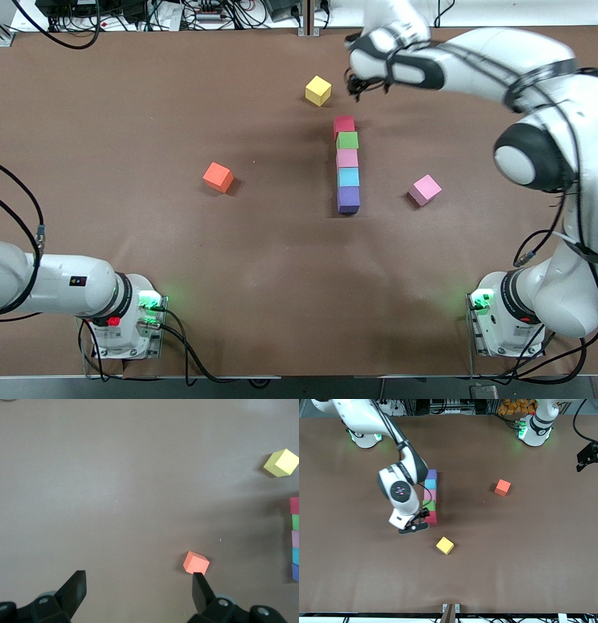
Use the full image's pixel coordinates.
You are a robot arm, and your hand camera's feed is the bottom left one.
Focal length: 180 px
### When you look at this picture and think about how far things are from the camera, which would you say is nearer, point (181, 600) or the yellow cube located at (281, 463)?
The yellow cube located at (281, 463)

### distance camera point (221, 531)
65.9 cm

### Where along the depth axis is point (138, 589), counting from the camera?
67.3 cm

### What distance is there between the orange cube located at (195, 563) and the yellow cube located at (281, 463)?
42.7 cm

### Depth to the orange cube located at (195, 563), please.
60.6 cm

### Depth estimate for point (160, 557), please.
66.3 cm

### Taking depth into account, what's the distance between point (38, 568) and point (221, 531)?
68.7 cm

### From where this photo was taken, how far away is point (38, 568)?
66.0 cm

